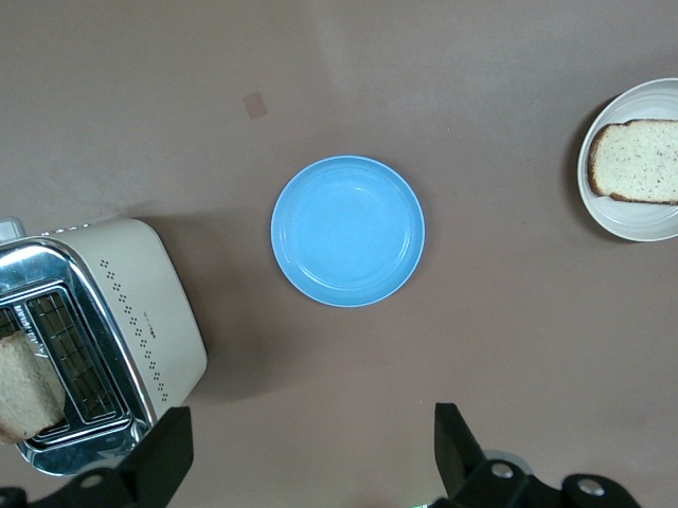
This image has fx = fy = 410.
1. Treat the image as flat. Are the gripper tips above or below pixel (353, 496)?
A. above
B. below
A.
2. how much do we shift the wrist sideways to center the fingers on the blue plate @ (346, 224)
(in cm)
1.6 centimeters to the right
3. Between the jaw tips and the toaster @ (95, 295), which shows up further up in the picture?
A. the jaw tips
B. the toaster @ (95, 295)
B.
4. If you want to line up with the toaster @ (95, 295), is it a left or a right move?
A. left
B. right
A.
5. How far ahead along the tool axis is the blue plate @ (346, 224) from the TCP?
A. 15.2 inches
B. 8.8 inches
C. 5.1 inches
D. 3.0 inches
A.
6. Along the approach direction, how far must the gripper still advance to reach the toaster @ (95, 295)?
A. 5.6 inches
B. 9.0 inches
B.
